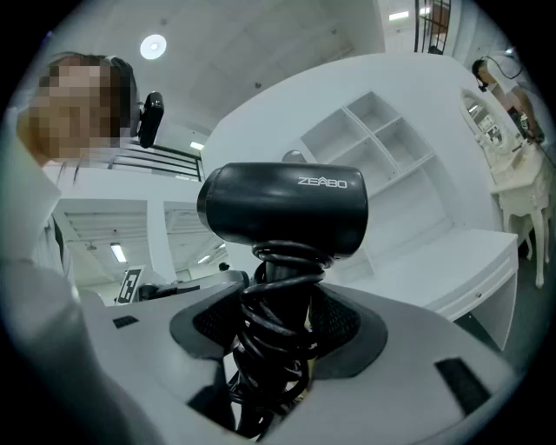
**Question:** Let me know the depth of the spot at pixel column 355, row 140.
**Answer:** Measured from the camera, the spot at pixel column 355, row 140 is 34.8 inches away.

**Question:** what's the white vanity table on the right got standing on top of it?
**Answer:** a mirror

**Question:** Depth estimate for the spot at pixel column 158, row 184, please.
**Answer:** The estimated depth of the spot at pixel column 158, row 184 from the camera is 56.5 inches.

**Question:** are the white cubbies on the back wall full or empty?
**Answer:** they look empty.

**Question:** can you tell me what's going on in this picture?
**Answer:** a fisheye view from a gripper shows a black zeabo device with a coiled cord up close, in a bright room with white furniture and a person with a blurred face on the left.

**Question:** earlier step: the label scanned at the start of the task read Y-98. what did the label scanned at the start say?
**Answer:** Y-98

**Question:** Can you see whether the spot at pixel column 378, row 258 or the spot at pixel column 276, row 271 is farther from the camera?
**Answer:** Of the two, the spot at pixel column 378, row 258 and the spot at pixel column 276, row 271, the farther is the spot at pixel column 378, row 258.

